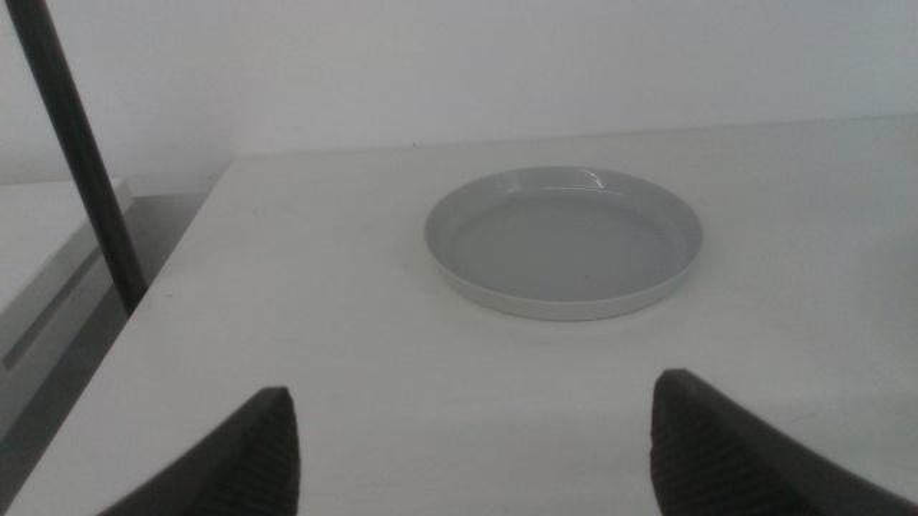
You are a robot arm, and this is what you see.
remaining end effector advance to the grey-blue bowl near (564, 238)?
13.4 in
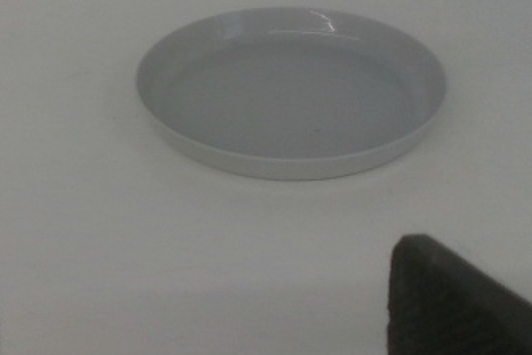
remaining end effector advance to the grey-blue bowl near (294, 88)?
13.4 in
